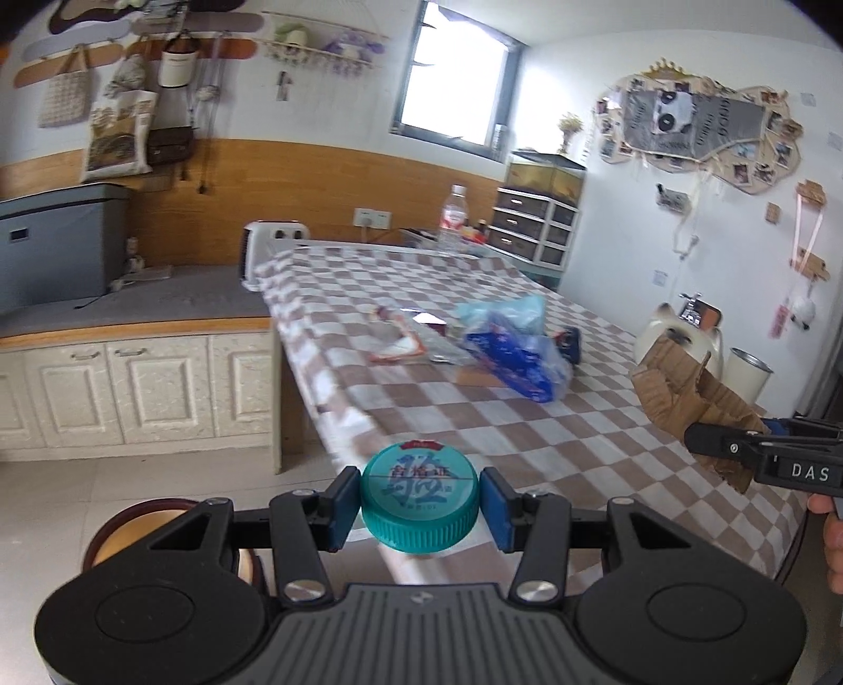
### Quick one: is the teal lid under 4 in wide?
A. No
B. Yes
B

